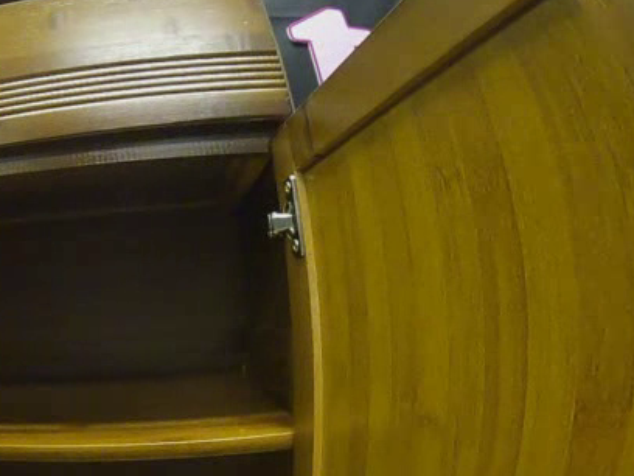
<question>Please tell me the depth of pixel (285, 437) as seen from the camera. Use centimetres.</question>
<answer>34.3</answer>
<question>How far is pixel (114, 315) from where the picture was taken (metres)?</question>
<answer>0.698</answer>
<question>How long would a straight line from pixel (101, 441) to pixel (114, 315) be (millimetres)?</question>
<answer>414</answer>
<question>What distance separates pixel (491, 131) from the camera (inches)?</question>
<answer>6.4</answer>
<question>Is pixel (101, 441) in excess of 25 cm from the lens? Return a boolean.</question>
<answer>true</answer>
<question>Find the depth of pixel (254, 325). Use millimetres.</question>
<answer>643</answer>
